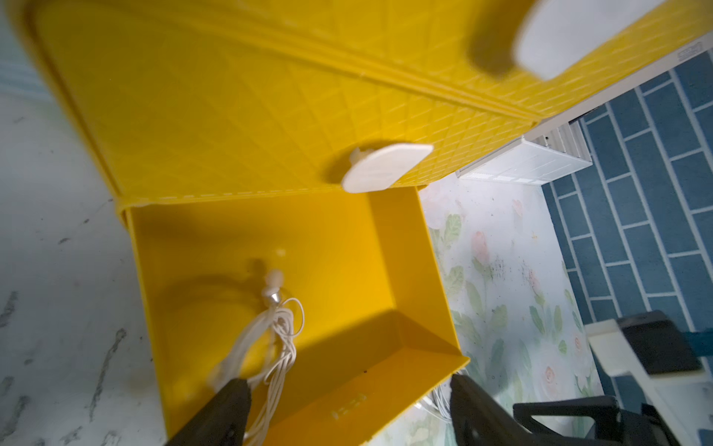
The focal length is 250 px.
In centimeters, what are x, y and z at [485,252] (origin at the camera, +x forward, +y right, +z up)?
(36.3, 20.0, -1.9)

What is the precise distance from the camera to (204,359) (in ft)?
0.49

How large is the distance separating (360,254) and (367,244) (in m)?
0.01

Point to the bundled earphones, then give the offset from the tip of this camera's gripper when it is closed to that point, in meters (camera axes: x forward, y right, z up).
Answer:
[277,331], offset (0.073, -0.048, -0.008)

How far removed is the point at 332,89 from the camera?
6.2 centimetres

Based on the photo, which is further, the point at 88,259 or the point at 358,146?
the point at 88,259

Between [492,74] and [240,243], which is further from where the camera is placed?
[240,243]

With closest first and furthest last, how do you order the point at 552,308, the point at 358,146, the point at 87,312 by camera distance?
the point at 358,146
the point at 87,312
the point at 552,308

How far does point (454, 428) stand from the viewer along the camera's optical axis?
0.09 m

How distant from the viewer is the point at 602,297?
0.53 meters

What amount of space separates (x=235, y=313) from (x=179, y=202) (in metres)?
0.09

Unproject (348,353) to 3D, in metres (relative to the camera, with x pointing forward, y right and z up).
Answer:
(0.203, 0.000, -0.087)

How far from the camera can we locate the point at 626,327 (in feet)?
0.58

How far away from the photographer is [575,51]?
6.3 centimetres

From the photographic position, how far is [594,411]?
0.21 meters

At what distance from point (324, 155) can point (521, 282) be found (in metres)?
0.44

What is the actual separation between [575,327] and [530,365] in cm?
22.1

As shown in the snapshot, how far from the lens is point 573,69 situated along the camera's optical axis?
3.28 inches
